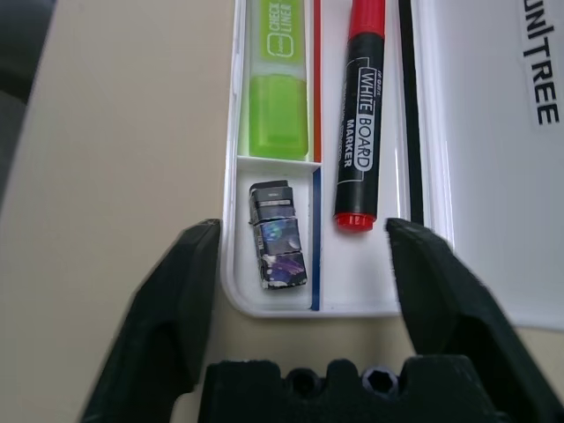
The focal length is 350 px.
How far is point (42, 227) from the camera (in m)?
0.129
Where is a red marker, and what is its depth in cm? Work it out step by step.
Position in the image: (359, 143)
Opposite edges: (342, 114), (380, 116)
Size in pixels = √((380 - 342)² + (116 - 114)²) = 38 px
Actual size ≈ 1.7 cm
Depth = focal length · actual size / size in pixels = 350 · 1.7 / 38 = 15.7 cm
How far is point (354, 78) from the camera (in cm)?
15.8
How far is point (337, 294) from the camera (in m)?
0.145
